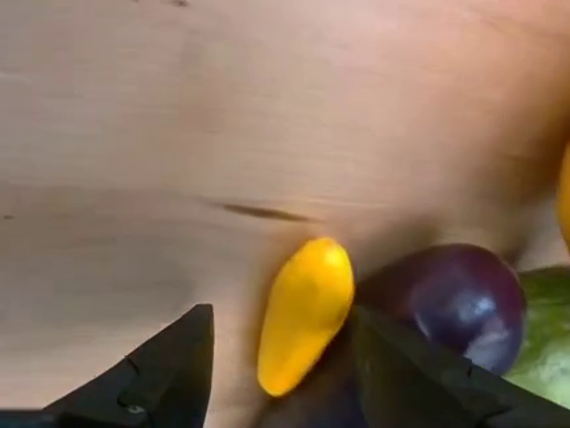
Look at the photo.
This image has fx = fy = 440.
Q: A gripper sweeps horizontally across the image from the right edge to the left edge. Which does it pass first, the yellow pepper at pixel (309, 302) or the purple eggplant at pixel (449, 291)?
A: The purple eggplant
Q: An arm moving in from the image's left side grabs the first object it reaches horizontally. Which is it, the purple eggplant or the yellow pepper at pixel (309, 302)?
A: The yellow pepper
